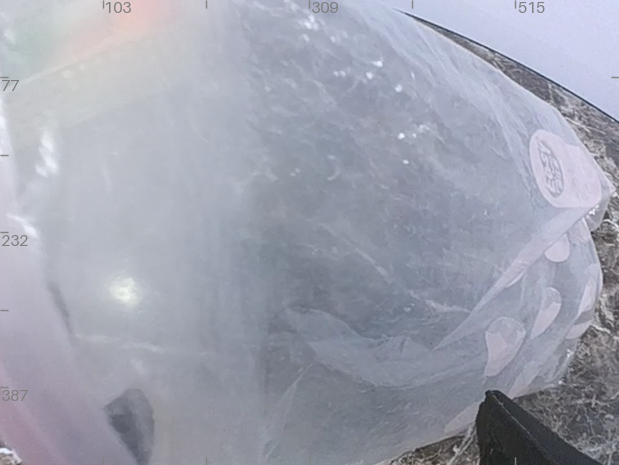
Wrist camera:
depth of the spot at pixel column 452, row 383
272mm

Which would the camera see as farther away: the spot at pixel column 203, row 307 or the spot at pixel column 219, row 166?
the spot at pixel column 219, row 166

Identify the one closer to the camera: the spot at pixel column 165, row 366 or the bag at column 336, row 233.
the spot at pixel column 165, row 366

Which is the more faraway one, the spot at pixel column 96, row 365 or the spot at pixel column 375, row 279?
the spot at pixel column 375, row 279

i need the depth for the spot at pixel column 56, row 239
265mm

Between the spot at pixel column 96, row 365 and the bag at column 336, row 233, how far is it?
218mm

